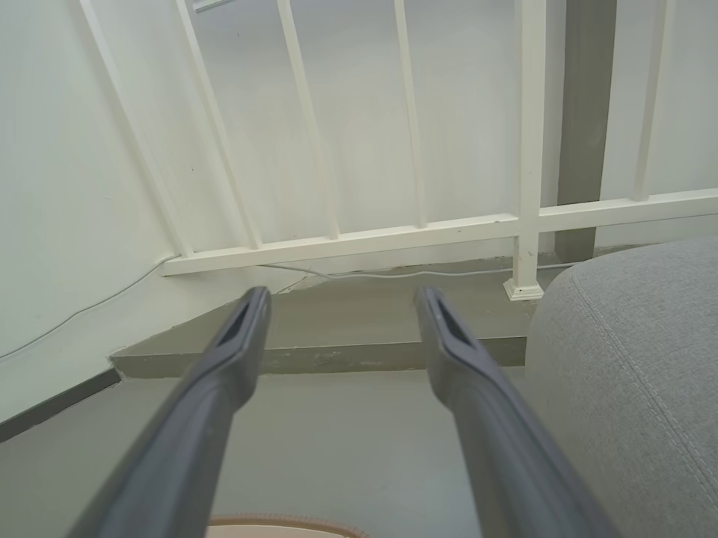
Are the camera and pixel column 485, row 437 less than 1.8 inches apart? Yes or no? no
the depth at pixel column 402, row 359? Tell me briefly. Around 29.7 inches.
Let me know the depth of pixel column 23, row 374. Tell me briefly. Roughly 29.6 inches from the viewpoint.
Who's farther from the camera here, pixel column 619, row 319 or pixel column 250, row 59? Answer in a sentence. I think pixel column 250, row 59.
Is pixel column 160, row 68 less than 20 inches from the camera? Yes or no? no
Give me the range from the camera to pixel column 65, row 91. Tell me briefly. 26.5 inches or so.
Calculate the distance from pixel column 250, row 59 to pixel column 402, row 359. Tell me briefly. Around 30.7 inches, point to point.
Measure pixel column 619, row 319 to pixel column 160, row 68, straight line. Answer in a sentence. I get 36.9 inches.
